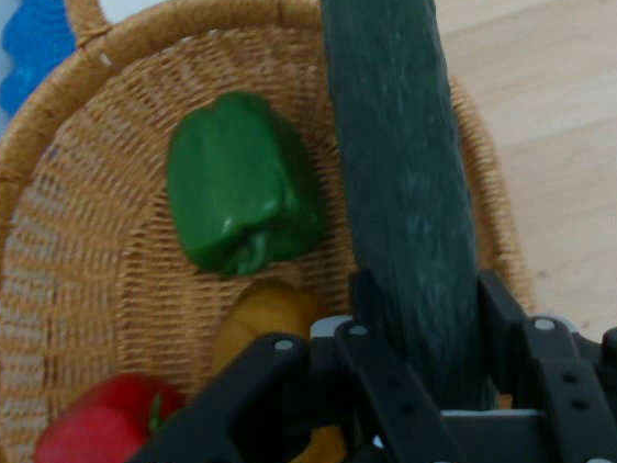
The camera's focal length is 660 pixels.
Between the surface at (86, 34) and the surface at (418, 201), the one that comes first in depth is the surface at (418, 201).
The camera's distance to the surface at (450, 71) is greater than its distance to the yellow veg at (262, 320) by 58 mm.
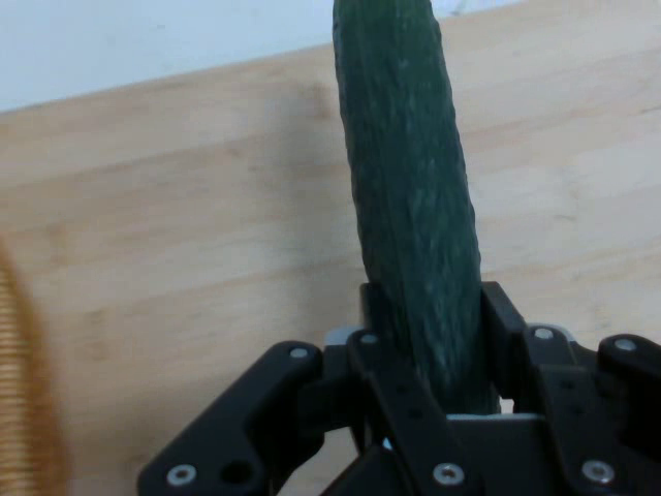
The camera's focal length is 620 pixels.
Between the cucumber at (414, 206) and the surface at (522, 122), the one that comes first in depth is the cucumber at (414, 206).
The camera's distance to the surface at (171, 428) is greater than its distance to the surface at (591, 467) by 169 mm.
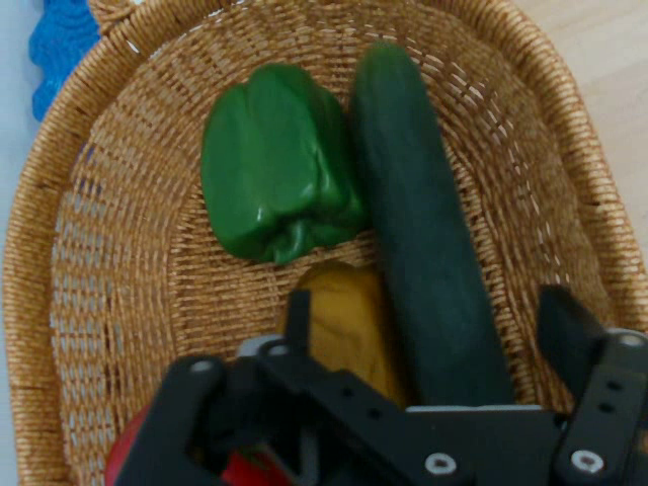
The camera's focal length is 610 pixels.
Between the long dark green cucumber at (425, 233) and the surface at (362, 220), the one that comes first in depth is the long dark green cucumber at (425, 233).
